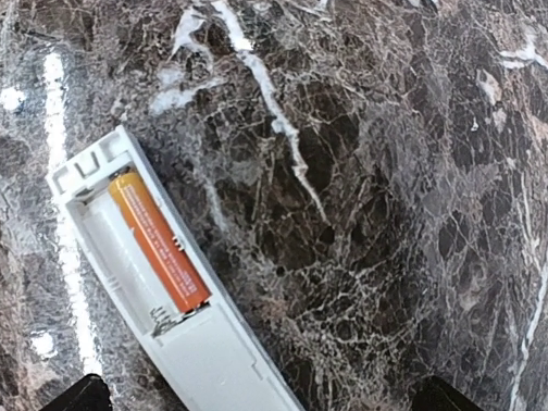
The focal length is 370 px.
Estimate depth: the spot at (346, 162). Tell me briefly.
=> Close to 13.2 centimetres.
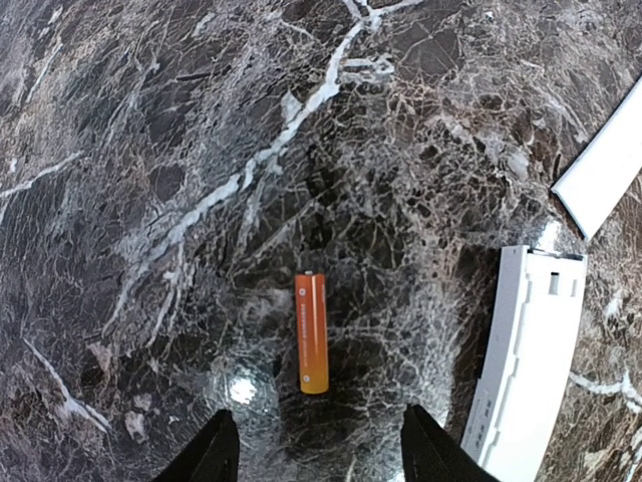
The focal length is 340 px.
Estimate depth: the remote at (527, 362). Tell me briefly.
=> Close to 9.4 centimetres.
